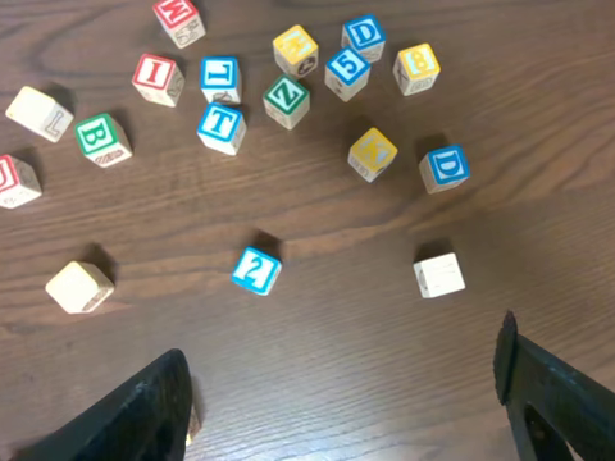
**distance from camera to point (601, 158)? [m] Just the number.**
0.376

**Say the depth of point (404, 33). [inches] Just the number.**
15.8

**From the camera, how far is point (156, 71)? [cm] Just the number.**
36.3

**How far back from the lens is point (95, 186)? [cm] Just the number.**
37.8

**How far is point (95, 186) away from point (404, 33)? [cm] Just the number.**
32.2

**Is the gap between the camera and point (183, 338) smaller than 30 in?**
Yes

